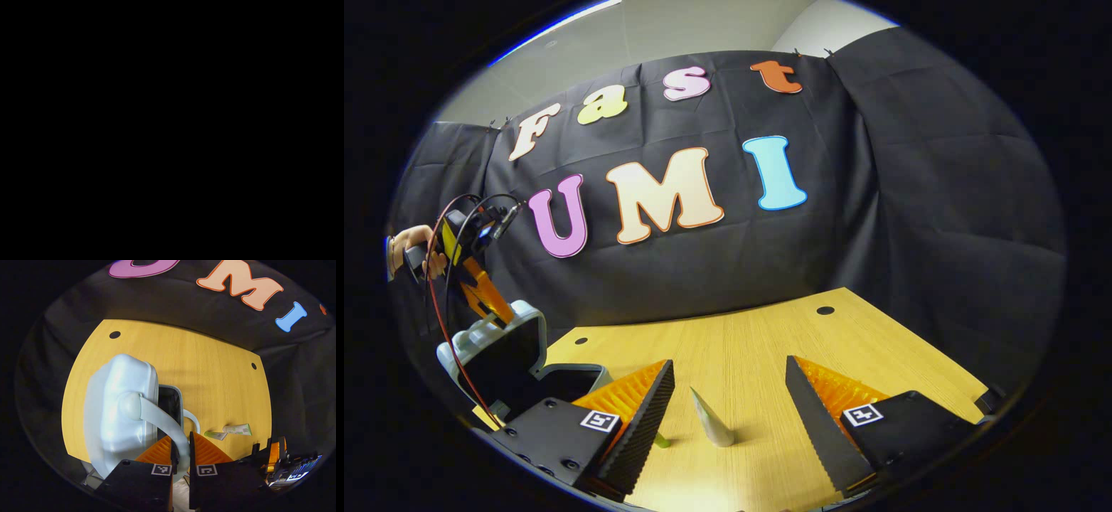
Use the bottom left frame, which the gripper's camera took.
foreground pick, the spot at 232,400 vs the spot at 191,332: the spot at 232,400
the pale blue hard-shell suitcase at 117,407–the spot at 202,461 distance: 10.9 centimeters
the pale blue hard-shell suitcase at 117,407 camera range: 12.4 centimeters
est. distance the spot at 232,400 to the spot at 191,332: 42.4 centimeters
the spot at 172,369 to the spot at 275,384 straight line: 75.7 centimeters
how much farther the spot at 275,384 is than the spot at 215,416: 15.0 centimeters
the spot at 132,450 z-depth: 11.2 centimeters
